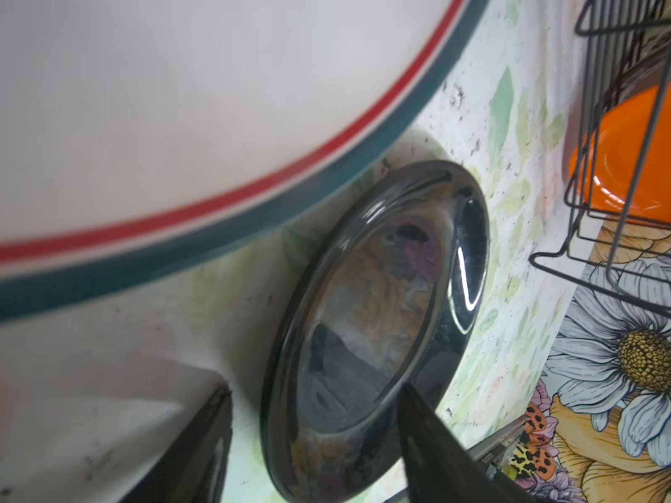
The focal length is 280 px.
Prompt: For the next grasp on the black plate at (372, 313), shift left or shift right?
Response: right

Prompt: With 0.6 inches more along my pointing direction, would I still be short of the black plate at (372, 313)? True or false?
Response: true

